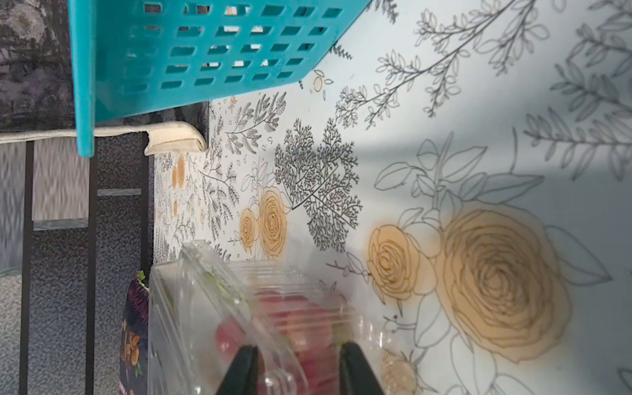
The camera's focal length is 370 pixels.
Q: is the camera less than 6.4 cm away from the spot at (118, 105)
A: no
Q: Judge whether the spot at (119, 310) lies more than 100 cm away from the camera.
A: no
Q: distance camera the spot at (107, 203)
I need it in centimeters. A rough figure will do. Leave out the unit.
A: 64
